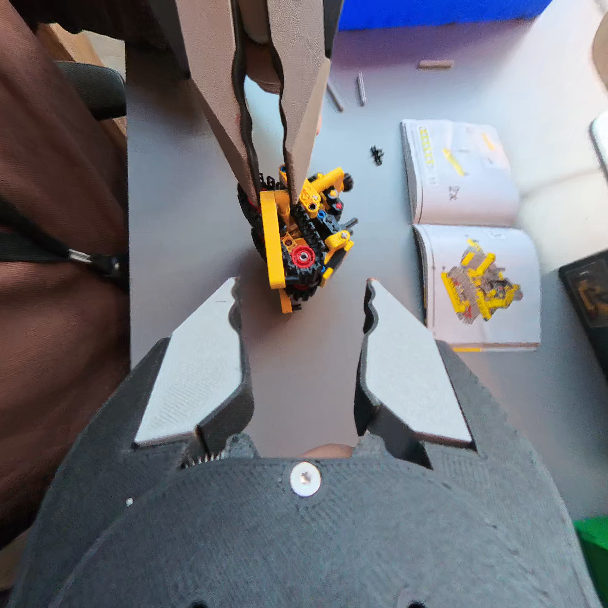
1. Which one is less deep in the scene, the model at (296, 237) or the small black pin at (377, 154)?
the model
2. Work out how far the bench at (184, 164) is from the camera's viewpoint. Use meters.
0.243 m
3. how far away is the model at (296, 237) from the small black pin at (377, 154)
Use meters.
0.163 m
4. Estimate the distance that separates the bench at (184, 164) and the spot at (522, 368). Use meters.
0.358 m
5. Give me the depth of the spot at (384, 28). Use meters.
0.301 m
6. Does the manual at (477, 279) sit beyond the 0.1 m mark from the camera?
yes
